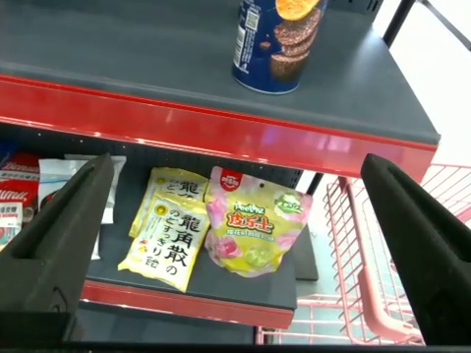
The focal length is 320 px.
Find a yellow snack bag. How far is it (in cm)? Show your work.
Pixel: (173, 230)
Opposite edges: (140, 228), (198, 249)
Size in pixels = sqrt((198 - 140)**2 + (249 - 228)**2) = 62 px
Physical size ~ 11.9 cm
Depth = focal length * physical size / size in pixels = 320 * 11.9 / 62 = 61.4 cm
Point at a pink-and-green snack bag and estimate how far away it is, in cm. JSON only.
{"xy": [257, 220], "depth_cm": 53.6}
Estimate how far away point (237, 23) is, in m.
0.40
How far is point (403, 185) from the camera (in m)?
0.11
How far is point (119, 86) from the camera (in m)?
0.27
